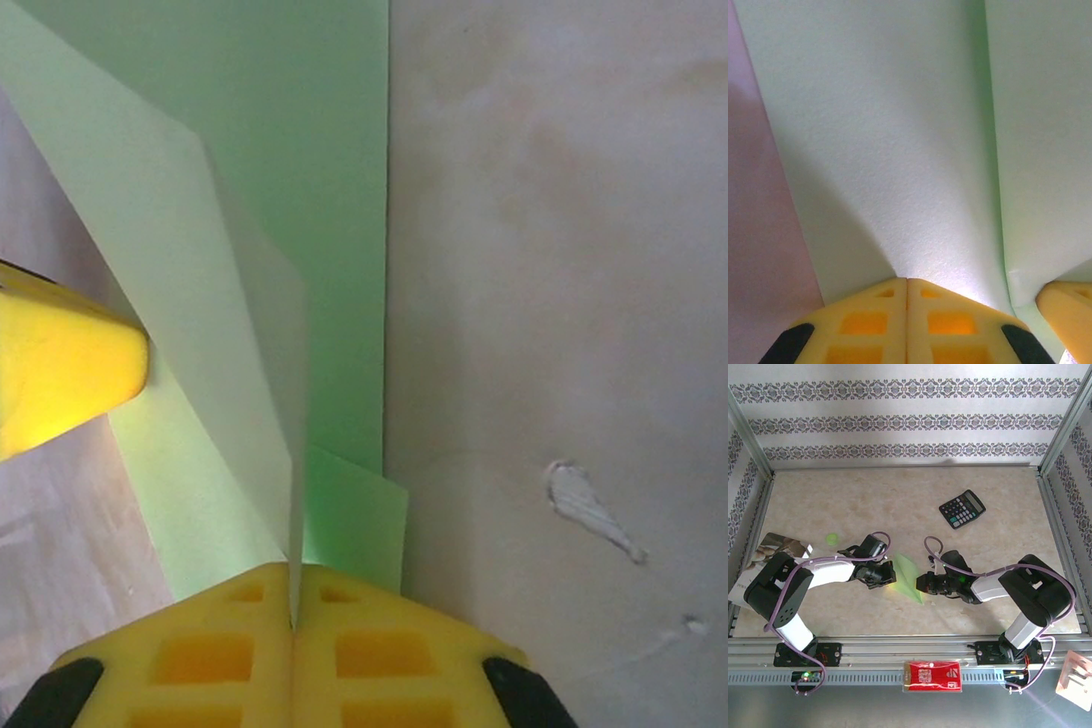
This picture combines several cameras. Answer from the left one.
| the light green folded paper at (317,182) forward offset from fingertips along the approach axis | 0.032 meters |
